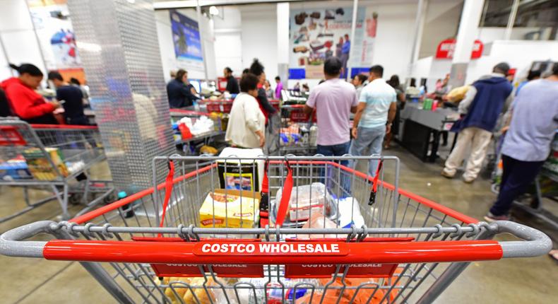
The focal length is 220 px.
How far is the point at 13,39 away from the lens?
29.0 feet

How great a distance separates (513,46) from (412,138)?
17.2ft

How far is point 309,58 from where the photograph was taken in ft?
31.1

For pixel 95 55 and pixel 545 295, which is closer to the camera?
pixel 545 295

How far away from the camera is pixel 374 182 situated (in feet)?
3.62

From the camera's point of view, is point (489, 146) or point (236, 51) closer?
point (489, 146)

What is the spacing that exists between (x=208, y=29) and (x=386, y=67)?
28.6ft

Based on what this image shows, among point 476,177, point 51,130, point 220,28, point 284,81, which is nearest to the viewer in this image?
point 51,130

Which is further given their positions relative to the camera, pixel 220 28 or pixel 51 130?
pixel 220 28

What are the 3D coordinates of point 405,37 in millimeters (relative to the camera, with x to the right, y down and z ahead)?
(5289, -4788, 9141)

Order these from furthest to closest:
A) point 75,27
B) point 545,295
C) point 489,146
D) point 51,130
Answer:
point 489,146 → point 51,130 → point 75,27 → point 545,295

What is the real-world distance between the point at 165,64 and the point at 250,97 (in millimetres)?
7762

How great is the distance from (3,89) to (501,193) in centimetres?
714

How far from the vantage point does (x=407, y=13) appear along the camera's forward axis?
29.2ft

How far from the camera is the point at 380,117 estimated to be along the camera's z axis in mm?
2895

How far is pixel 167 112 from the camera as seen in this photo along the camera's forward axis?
276 centimetres

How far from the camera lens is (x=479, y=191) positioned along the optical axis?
10.9 feet

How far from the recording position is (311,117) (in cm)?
298

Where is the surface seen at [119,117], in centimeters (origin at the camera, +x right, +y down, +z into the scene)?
(-171, -37, 234)

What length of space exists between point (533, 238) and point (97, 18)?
10.5 ft

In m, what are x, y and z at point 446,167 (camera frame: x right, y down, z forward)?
(2.93, 0.27, 3.83)

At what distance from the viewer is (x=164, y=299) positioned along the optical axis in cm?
84

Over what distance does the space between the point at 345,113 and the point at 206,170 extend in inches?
66.7
